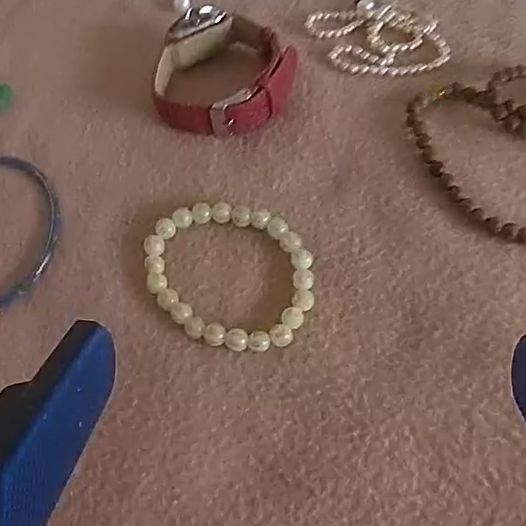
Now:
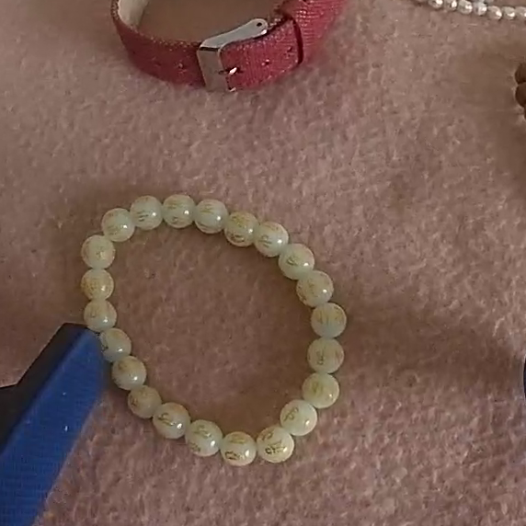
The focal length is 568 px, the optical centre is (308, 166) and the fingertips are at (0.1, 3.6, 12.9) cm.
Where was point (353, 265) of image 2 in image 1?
[313, 228]
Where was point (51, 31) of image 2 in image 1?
[104, 104]
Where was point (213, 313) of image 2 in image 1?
[233, 263]
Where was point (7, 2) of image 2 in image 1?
[68, 85]
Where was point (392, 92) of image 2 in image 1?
[328, 127]
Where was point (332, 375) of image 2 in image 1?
[309, 290]
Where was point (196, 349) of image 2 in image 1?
[225, 284]
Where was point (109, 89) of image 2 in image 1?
[151, 139]
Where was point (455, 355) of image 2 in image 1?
[381, 275]
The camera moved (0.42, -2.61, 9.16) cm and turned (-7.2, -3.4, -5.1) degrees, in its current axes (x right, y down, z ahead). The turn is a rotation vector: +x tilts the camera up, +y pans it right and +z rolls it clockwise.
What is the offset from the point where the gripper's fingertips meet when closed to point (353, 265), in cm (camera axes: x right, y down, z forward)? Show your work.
In image 1: (313, 228)
Lens distortion: small
Corrected for the turn = (313, 228) rotated by (7.2, 3.4, 5.1) degrees = (344, 158)
Disparity in y = 158 - 265 = -107 px
Pixels from centre = 158 - 166 = -8 px
Depth = (focal length · move down - pixels from centre · move ahead) / disparity = (568 · (-2.61) - (-8) · 9.16) / (-107) = (-1482.48 - (-73.28)) / (-107) = -1409.2 / (-107) = 13.2 cm
Right of the camera = (x - centre x) · depth / focal length = (353 - 308) · 13.2 / 568 = 1.0 cm
Down from the camera = (y - centre y) · depth / focal length = (265 - 166) · 13.2 / 568 = 2.3 cm
From the fingertips = (right, down, depth) - fingertips = (1.0, 2.3, 13.2) - (0.1, 3.6, 12.9) = (0.9, -1.3, 0.3) cm
Would closing now pinch that exact spot? maybe
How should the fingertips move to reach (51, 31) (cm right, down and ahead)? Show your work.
In image 1: (104, 104)
Lens distortion: too large to triangulate
Estimated depth ≈ 15.9 cm
Right of the camera ≈ -7.9 cm
Down from the camera ≈ -4.2 cm
From the fingertips = (right, down, depth) - fingertips = (-7.9, -4.2, 15.9) - (0.1, 3.6, 12.9) = (-8.0, -7.8, 3.0) cm
Would closing now pinch that exact spot? no
